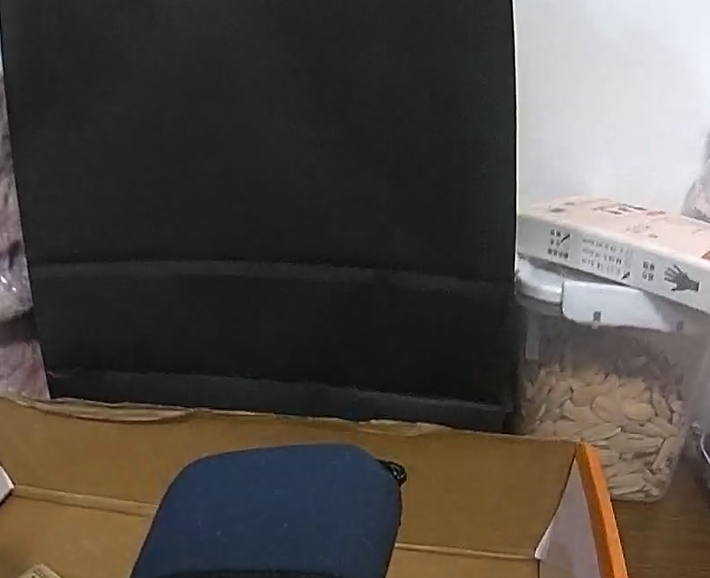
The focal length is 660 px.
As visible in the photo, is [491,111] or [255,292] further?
[255,292]

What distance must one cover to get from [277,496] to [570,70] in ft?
1.068

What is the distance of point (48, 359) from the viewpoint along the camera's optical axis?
0.356 metres

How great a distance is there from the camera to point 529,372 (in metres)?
0.333

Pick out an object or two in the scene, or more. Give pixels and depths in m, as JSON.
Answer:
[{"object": "navy pouch", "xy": [267, 565], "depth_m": 0.118}]

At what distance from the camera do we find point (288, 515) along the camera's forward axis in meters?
0.134

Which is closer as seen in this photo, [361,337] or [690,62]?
[361,337]

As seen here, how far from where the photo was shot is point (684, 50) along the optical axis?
349 millimetres

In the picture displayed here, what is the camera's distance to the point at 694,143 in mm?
369

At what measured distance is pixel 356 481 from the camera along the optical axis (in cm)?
15.0

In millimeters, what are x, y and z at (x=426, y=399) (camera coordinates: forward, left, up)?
(320, -35, -53)

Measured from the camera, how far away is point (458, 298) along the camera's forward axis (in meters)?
0.298

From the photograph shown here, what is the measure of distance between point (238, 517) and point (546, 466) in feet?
0.594

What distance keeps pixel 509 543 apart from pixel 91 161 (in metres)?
0.277

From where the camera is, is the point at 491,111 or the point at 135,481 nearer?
the point at 491,111

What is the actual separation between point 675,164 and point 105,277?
1.122 ft

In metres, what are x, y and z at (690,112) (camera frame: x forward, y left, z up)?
(0.362, -0.208, 0.119)

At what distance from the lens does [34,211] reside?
327 millimetres
